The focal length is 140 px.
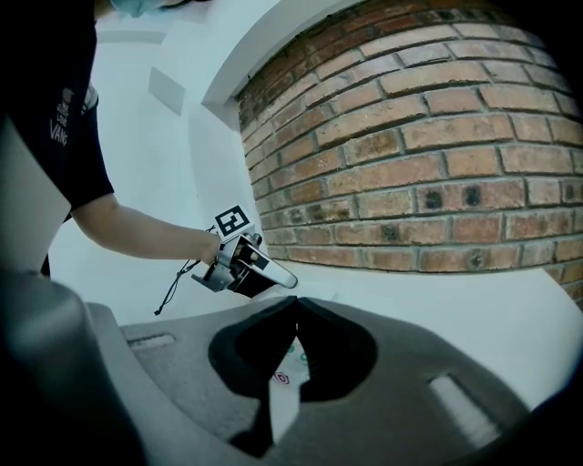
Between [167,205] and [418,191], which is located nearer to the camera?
[418,191]

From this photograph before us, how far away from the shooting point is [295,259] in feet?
1.471

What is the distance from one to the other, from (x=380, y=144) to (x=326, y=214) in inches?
7.61

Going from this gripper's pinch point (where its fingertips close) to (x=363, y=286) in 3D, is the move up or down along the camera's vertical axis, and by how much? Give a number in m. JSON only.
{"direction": "down", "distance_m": 0.064}

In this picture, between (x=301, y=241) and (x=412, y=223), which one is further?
(x=301, y=241)

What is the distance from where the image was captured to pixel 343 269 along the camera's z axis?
0.338m

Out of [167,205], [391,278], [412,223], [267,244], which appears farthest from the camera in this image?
[267,244]

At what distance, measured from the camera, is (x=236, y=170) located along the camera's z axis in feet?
1.531

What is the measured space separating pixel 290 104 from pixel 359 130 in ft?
0.722

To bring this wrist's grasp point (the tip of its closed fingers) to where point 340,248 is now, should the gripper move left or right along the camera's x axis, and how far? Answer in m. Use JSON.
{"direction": "right", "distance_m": 0.123}

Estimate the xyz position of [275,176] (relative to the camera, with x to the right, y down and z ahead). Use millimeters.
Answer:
(-56, -170, 409)

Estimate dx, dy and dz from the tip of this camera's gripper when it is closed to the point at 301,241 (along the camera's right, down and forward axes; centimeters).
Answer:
(2.9, -2.1, 30.5)

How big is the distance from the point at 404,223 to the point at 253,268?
29.1cm

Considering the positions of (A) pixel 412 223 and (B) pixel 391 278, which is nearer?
(A) pixel 412 223

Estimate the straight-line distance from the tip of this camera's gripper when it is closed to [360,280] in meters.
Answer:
0.241

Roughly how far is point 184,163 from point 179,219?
0.186m

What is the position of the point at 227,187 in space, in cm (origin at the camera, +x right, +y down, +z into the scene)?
(-23.4, -15.5, 44.7)

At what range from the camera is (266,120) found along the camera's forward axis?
0.372 m

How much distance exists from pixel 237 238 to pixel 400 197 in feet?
1.002

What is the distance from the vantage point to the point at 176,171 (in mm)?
343

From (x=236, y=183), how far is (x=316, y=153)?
311 mm

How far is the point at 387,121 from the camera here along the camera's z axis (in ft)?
0.623

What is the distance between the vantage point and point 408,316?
0.519 ft

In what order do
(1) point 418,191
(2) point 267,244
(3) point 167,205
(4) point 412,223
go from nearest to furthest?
(1) point 418,191 → (4) point 412,223 → (3) point 167,205 → (2) point 267,244

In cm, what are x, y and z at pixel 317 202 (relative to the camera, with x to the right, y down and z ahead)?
(6.0, -7.2, 34.0)

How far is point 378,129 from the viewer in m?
0.206

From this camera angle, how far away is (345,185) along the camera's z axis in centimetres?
28.3
